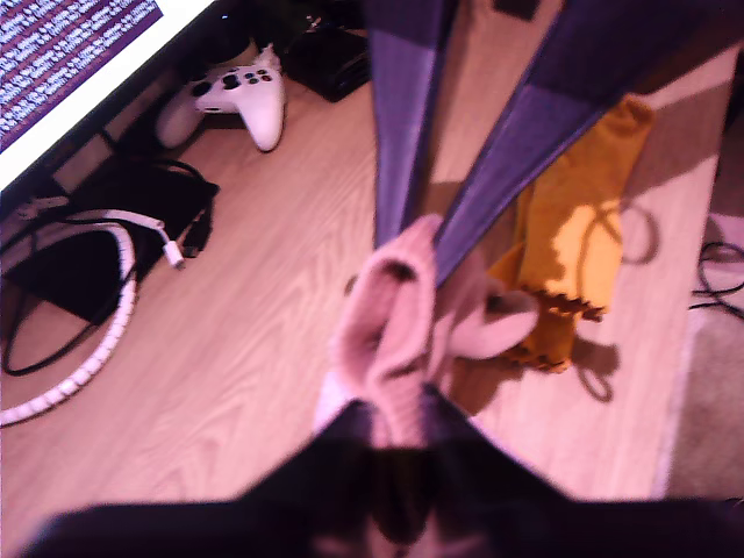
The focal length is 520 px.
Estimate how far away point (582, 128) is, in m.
0.099
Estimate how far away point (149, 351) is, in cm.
44.3
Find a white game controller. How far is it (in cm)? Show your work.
Location: (249, 92)
Opposite edges: (175, 95), (283, 98)
Span in pixels = √((283 - 175)² + (98 - 95)²) = 108 px
Physical span ≈ 12.5 cm
Distance from the camera = focal length · physical span / span in pixels = 520 · 12.5 / 108 = 60.2 cm
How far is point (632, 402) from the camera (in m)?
0.328
